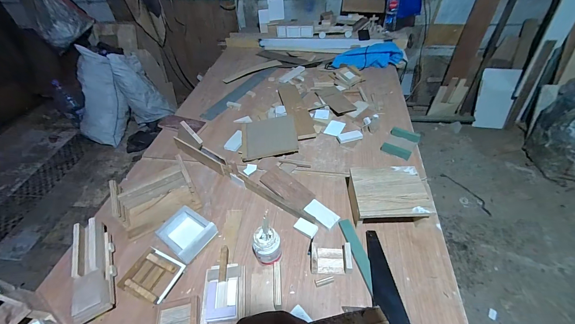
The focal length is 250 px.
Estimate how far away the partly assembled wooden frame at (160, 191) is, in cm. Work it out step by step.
Edges: (112, 214), (191, 179)
Physical span ≈ 31.6 cm
Span in pixels = √((191 − 112)² + (214 − 179)²) = 86 px
Distance = focal length × physical span ÷ span in pixels = 250 × 31.6 ÷ 86 = 91.9 cm
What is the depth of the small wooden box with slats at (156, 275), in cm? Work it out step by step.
Edges: (167, 254), (136, 297)
Physical span ≈ 15.5 cm
Span in pixels = √((167 − 136)² + (297 − 254)²) = 53 px
Distance = focal length × physical span ÷ span in pixels = 250 × 15.5 ÷ 53 = 73.1 cm
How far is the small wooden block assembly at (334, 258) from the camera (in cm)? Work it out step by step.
Edges: (310, 258), (352, 258)
Physical span ≈ 12.7 cm
Span in pixels = 352 − 310 = 42 px
Distance = focal length × physical span ÷ span in pixels = 250 × 12.7 ÷ 42 = 75.6 cm
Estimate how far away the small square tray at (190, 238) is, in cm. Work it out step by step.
Edges: (178, 257), (213, 222)
Physical span ≈ 16.3 cm
Span in pixels = √((213 − 178)² + (257 − 222)²) = 49 px
Distance = focal length × physical span ÷ span in pixels = 250 × 16.3 ÷ 49 = 83.2 cm
